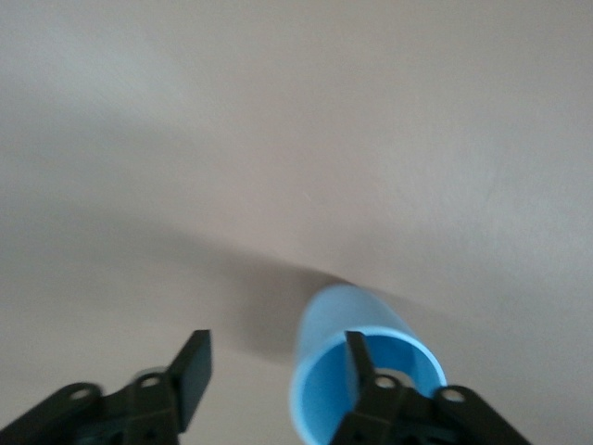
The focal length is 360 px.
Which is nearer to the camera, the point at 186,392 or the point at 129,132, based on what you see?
the point at 186,392

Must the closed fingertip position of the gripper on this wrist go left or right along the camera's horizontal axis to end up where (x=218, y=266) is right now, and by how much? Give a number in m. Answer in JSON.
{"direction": "left", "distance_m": 0.049}

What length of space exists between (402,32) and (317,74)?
0.205 feet

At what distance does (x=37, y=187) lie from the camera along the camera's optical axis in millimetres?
252

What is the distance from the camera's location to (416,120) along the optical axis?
0.25 m

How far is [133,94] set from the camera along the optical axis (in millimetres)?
242

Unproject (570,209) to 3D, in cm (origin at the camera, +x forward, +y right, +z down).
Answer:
(25.6, 19.5, -1.3)

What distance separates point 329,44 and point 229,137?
0.299 ft

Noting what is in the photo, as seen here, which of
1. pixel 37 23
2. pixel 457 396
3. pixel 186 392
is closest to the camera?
pixel 457 396

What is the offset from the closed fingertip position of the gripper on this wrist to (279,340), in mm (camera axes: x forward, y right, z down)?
(108, -5, 24)

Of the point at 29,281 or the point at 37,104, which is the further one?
the point at 29,281

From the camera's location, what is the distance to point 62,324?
269 millimetres

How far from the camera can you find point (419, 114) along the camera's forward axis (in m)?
0.25

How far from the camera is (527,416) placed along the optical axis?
0.932 feet

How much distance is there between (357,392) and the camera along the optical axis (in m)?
0.12

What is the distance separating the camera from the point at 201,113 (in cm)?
24.5

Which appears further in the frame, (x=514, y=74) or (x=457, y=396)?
(x=514, y=74)

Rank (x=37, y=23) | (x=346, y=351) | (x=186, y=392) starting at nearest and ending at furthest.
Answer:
(x=186, y=392) → (x=346, y=351) → (x=37, y=23)

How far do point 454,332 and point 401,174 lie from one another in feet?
0.42

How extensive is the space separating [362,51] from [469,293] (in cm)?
18.9

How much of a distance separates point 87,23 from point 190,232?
15.2 cm

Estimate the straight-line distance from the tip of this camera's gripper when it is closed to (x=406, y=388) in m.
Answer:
0.07

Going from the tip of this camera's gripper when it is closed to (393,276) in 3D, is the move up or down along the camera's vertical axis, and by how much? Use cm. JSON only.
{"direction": "up", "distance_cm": 2.5}

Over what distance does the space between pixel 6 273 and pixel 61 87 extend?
142 mm

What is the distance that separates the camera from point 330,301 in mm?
229

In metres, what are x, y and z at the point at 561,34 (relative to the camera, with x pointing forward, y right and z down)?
(0.238, 0.175, -0.128)

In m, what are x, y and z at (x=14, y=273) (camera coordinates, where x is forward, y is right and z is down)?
(0.262, -0.210, 0.034)
